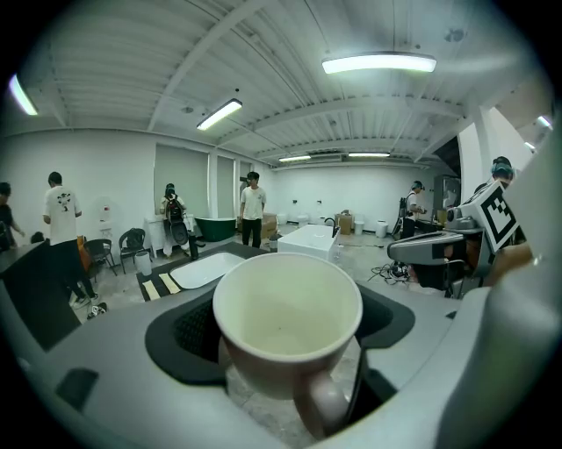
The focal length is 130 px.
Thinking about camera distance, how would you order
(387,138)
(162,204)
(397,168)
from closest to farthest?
1. (162,204)
2. (387,138)
3. (397,168)

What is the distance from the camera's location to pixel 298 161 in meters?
4.927

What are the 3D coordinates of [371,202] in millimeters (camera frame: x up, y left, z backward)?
(694, -2967, -3960)

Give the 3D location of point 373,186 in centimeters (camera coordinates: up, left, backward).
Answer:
(121.6, -302.5, -383.6)

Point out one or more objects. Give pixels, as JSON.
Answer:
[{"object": "mug", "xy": [287, 326]}]

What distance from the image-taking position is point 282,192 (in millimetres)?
5623

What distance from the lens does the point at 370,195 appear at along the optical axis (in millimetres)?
3946

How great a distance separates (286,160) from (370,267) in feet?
12.471

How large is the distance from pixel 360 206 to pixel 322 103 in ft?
11.535

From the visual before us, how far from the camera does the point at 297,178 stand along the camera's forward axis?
518.6 cm

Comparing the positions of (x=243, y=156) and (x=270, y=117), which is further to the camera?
(x=243, y=156)

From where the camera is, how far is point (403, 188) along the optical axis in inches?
131.47

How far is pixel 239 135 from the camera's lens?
2.633 meters

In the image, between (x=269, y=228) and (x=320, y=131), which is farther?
(x=269, y=228)

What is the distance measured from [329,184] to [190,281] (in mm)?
4895

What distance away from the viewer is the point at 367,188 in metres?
3.956

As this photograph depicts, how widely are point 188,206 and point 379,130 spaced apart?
15.591ft

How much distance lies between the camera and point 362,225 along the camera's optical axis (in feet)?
12.730
